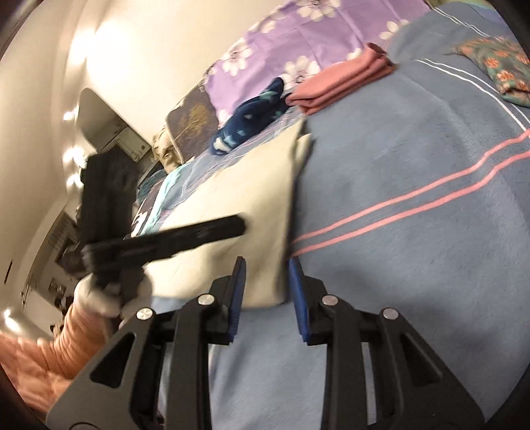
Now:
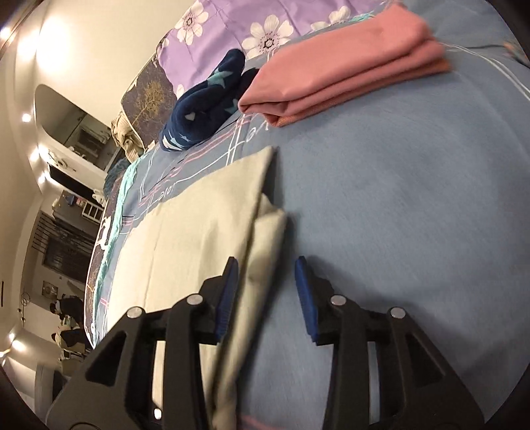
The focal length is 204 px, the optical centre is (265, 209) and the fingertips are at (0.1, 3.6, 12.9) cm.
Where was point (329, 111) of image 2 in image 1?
[334, 103]
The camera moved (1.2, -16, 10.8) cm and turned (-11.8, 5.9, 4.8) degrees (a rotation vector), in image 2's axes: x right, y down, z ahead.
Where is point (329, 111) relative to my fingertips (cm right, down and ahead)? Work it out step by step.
Match in image 1: (334, 103)
Lens distortion: too large to triangulate
Depth by eye ≈ 15.0 cm
Right of the camera ≈ 5.4 cm
Down from the camera ≈ -8.2 cm
Offset = (right, down, depth) − fingertips = (5.4, -8.2, 15.0) − (0.1, 3.6, 12.9) = (5.3, -11.8, 2.1) cm
Would the fingertips close on that exact spot? no
